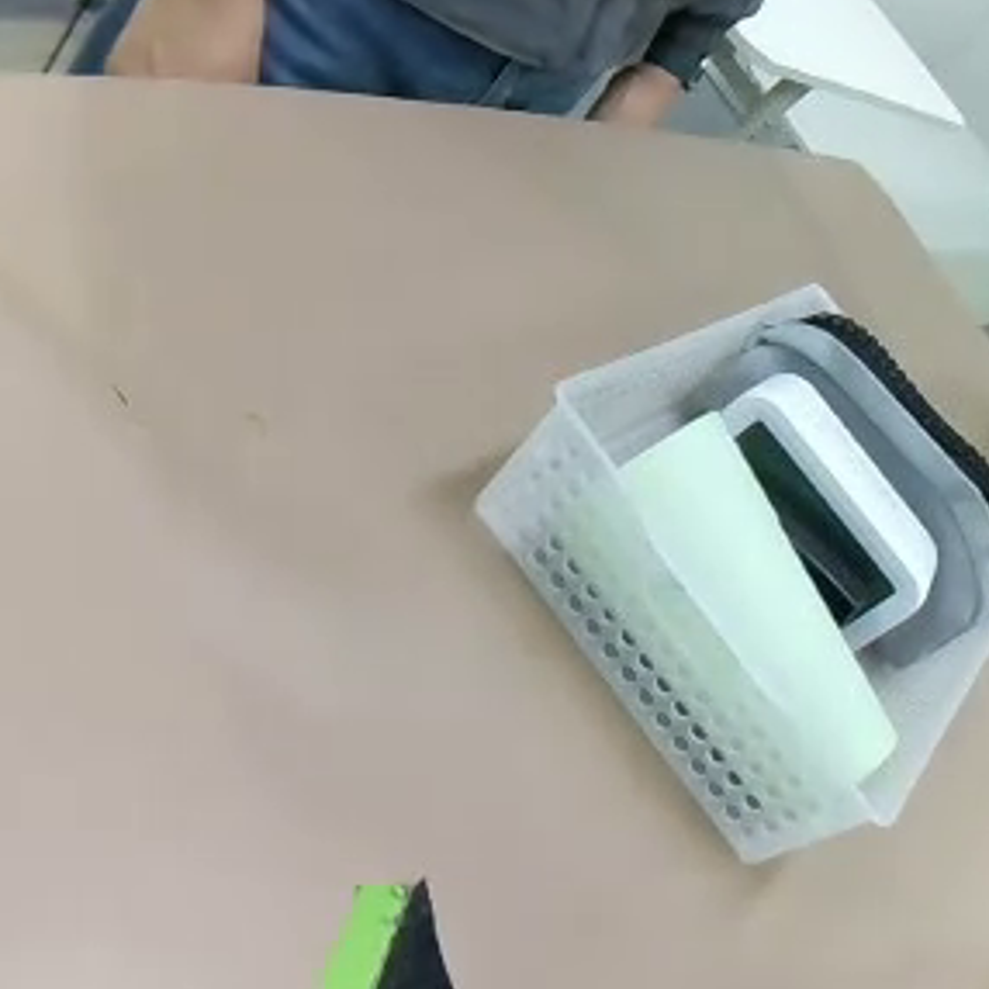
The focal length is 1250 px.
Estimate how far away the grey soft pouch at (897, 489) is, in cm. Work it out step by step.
Actual size ~ 18.1 cm
Edges: (787, 324), (983, 617)
Apparent size = sqrt((983 - 787)**2 + (617 - 324)**2) = 353 px
Distance from the camera = focal length * actual size / apparent size = 1250 * 18.1 / 353 = 64.1 cm
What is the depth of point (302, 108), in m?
0.584
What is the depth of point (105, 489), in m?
0.393
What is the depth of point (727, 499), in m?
0.521
